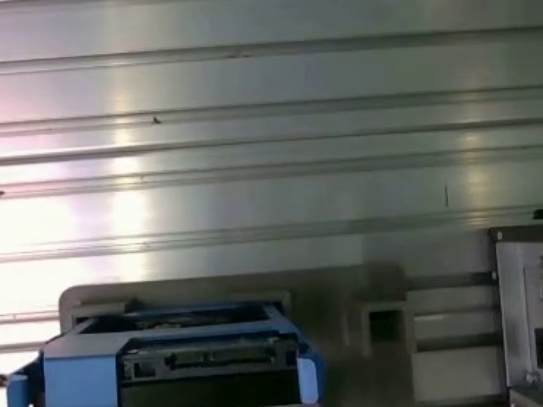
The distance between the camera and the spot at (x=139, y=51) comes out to 0.374 meters.
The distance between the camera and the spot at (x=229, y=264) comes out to 0.371 meters.
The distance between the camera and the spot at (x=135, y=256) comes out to 0.366 meters.
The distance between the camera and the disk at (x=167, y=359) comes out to 0.213 meters.
